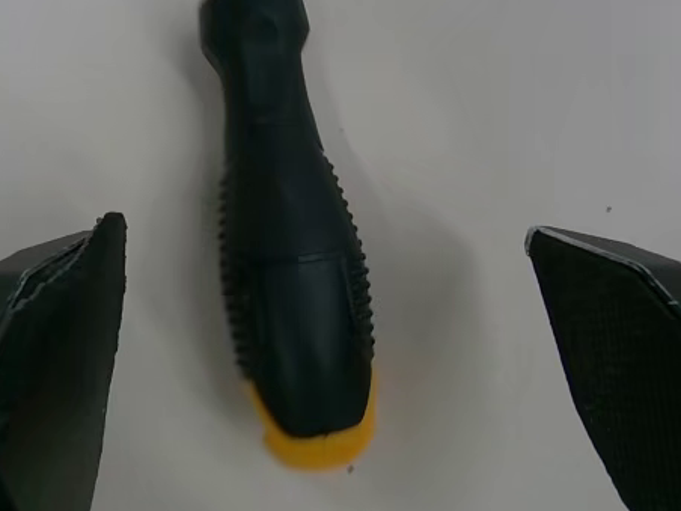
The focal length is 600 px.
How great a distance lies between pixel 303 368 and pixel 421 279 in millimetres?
33

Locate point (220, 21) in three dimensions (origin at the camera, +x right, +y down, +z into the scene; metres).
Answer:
(-0.023, -0.045, 0.109)

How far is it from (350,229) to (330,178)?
0.010m

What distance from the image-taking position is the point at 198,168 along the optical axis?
0.118 metres

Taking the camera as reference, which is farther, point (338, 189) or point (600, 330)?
point (338, 189)

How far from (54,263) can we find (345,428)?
0.057 meters

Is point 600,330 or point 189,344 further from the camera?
point 189,344

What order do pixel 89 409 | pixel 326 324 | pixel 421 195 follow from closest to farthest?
pixel 89 409 < pixel 326 324 < pixel 421 195

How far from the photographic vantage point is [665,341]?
6.9 centimetres

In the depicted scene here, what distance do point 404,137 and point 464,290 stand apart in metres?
0.033

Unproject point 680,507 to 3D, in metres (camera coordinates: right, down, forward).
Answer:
(0.038, 0.028, 0.070)

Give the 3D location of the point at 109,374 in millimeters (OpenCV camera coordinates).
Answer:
(-36, 18, 89)

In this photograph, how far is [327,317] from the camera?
102 mm

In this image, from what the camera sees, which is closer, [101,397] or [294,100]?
[101,397]

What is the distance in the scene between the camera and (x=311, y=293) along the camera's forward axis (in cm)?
10.2

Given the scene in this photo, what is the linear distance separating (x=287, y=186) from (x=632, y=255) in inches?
2.17

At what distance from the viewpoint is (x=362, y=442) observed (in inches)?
4.25

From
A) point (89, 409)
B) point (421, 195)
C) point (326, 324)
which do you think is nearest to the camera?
point (89, 409)

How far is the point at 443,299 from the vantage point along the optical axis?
0.398 feet

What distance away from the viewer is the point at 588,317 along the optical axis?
0.085 meters

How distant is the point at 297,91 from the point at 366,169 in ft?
0.073

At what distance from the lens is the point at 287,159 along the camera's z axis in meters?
0.106

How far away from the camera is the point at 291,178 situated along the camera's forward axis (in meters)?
0.105
